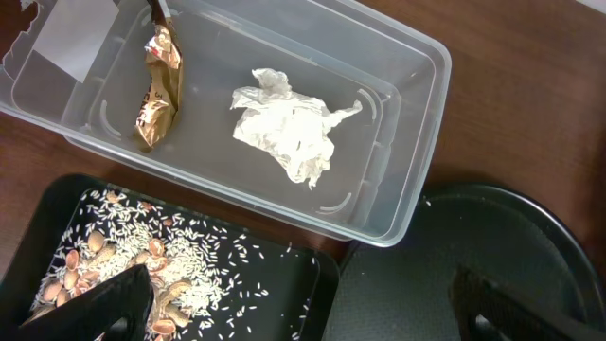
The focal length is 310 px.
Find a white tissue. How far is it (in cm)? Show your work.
Position in the image: (285, 124)
Edge pixels: (234, 91), (334, 145)
Size in pixels = √((334 − 234)² + (145 − 91)²) = 114 px
Physical size ≈ 11.2 cm
Distance from the camera = focal length × physical size ÷ size in pixels = 310 × 11.2 ÷ 114 = 30.5 cm
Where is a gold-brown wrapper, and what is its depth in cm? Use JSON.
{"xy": [158, 113], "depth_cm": 28.9}
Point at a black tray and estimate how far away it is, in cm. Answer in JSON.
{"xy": [297, 274], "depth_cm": 32.7}
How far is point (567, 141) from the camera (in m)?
0.41
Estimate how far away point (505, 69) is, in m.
0.41
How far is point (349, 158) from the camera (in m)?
0.35
